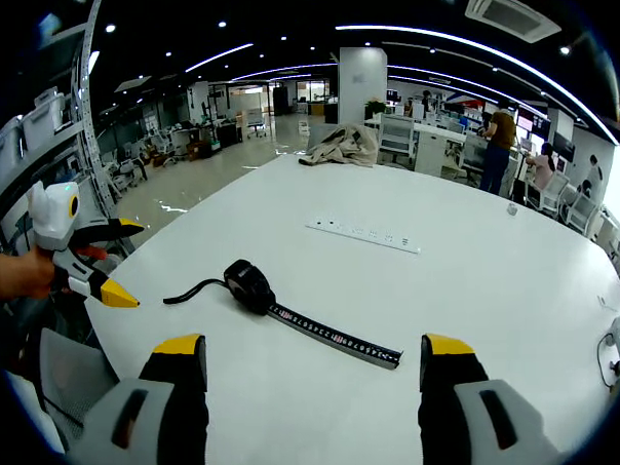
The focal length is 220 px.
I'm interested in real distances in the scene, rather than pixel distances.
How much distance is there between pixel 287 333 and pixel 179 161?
524.4 centimetres

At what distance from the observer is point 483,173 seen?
2126mm

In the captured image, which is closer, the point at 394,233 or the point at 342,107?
the point at 394,233

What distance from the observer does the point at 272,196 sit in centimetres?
73.7

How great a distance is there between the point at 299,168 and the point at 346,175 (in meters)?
0.222

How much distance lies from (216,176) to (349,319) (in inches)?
130.73

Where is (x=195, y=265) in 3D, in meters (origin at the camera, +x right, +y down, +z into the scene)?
(-0.275, 0.078, 0.467)

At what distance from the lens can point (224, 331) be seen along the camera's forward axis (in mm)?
330

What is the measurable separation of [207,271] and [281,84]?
6.416m

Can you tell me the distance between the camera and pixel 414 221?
1.911 feet

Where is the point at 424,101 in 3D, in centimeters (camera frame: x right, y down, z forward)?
(319.5, -373.7, 468.2)

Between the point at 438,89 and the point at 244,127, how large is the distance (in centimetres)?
578.7

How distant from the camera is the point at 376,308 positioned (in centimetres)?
36.0

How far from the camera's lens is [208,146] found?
4052 mm

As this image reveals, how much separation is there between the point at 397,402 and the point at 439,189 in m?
0.812

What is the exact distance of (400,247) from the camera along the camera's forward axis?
489 mm

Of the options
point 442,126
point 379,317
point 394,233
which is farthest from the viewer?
point 442,126

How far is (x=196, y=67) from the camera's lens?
4.011 metres

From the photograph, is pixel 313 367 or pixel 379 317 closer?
pixel 313 367

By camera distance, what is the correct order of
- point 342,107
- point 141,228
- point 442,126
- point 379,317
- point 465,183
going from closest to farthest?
point 141,228 < point 379,317 < point 465,183 < point 442,126 < point 342,107

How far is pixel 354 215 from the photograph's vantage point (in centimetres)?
61.7

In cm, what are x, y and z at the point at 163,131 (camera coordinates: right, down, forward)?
(-354.0, -243.9, 395.6)
